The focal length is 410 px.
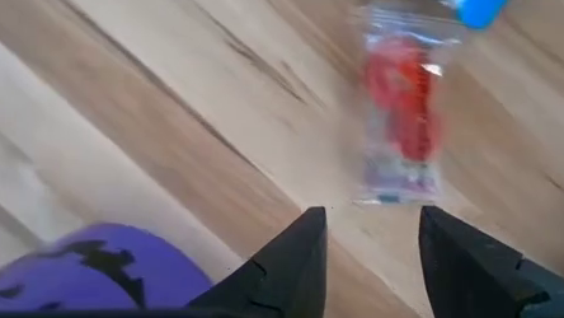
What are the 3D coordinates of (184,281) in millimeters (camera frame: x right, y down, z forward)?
(-45, 58, 205)

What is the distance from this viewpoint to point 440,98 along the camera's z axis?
142mm

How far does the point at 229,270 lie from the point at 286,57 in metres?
0.11

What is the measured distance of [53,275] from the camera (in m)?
0.18

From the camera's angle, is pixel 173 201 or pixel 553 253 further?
pixel 173 201

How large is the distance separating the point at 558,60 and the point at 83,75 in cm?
19.2

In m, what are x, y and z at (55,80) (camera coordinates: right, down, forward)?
(-0.102, -0.036, 0.202)

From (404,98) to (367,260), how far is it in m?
0.08

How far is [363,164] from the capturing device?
16.2 centimetres

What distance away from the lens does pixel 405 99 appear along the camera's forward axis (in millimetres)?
133

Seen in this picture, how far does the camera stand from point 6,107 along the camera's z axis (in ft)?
0.72

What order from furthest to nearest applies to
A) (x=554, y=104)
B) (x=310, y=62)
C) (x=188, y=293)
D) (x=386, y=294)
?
(x=188, y=293)
(x=386, y=294)
(x=310, y=62)
(x=554, y=104)

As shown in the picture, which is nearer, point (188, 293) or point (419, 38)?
point (419, 38)

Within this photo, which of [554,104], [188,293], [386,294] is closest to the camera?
[554,104]

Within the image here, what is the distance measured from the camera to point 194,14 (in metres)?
0.17

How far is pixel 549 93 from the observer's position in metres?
0.13

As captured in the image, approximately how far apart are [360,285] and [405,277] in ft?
0.07

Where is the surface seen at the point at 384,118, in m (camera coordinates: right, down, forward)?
(0.037, -0.014, 0.145)

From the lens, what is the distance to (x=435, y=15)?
133 mm

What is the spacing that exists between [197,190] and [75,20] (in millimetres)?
88

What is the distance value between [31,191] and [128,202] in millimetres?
61

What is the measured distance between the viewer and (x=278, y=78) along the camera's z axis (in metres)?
0.16
